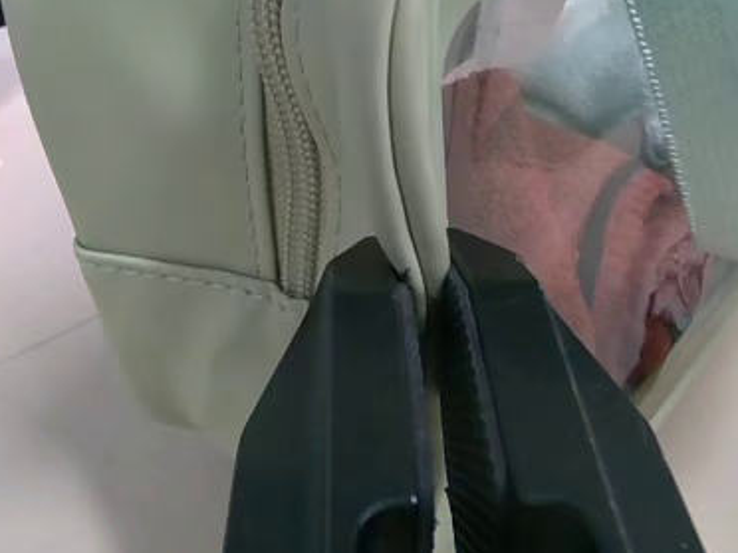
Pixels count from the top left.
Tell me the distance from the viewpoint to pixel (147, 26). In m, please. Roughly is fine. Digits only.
0.11
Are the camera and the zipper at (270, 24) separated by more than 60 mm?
Yes.
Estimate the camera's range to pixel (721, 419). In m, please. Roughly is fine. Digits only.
0.18
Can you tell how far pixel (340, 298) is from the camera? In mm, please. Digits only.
77
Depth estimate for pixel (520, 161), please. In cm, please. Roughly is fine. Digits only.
18
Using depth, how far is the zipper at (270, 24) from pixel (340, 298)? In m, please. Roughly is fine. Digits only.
0.04
